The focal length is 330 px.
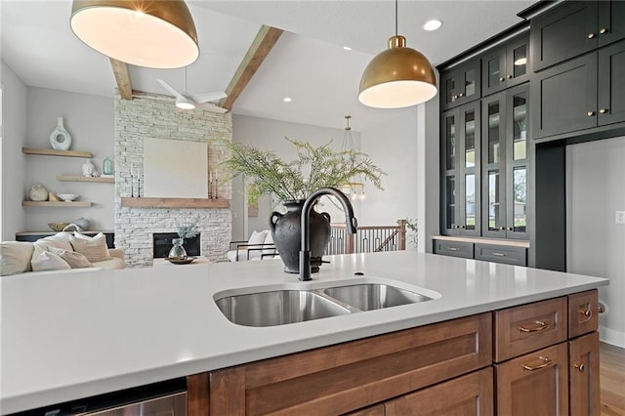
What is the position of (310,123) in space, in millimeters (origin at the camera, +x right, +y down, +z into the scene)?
(-58, -1992, 7734)

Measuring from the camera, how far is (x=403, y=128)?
686 centimetres

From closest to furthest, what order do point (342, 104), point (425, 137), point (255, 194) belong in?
point (255, 194), point (425, 137), point (342, 104)

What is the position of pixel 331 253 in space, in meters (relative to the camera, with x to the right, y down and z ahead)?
(0.37, 0.88, 6.32)

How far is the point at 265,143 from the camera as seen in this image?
7344 mm

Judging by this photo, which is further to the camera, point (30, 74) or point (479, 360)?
point (30, 74)

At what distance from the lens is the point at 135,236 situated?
228 inches

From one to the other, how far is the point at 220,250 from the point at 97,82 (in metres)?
3.55

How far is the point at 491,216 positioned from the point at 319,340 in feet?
10.2

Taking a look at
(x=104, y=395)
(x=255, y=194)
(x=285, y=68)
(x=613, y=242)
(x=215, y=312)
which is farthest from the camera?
(x=285, y=68)

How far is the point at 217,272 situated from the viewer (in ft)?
4.90

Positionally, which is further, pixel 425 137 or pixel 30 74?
pixel 30 74

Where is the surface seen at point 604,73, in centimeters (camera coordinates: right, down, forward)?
(211, -97, 237)

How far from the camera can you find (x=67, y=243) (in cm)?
412

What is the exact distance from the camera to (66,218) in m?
5.82

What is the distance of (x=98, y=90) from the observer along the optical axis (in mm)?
5828

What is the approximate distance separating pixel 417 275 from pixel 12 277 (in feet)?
5.63

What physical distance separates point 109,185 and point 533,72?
21.6ft

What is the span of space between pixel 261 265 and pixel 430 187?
2760 millimetres

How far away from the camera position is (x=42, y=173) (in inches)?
223

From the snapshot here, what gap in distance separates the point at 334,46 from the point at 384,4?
1665 millimetres

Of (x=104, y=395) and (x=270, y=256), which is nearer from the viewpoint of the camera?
(x=104, y=395)

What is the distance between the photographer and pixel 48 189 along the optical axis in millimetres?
5684
